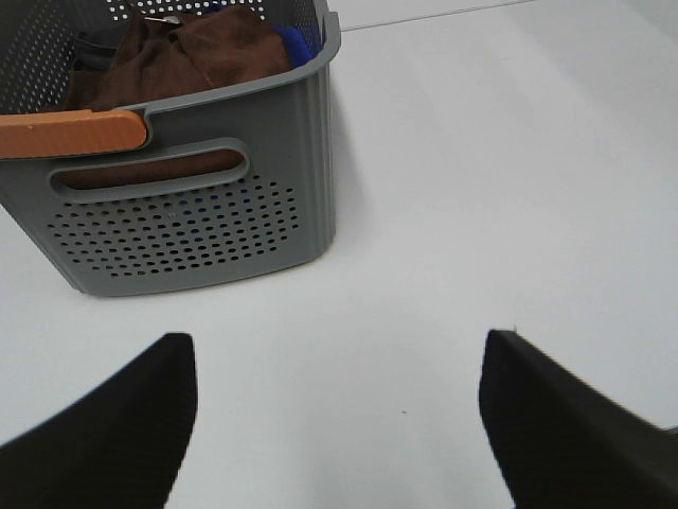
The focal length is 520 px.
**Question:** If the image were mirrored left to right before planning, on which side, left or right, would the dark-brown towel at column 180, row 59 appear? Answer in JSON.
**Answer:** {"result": "right"}

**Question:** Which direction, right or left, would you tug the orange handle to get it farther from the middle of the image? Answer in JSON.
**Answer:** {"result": "left"}

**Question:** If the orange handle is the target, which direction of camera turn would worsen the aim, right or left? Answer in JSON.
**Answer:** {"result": "right"}

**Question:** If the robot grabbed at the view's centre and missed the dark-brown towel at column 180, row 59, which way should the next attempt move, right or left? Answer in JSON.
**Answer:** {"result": "left"}

